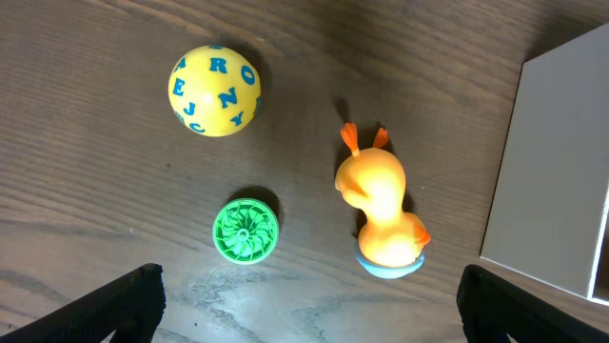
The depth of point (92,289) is 10.0 inches.
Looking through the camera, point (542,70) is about 10.3 inches away.
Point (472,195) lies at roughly 11.1 inches from the camera.
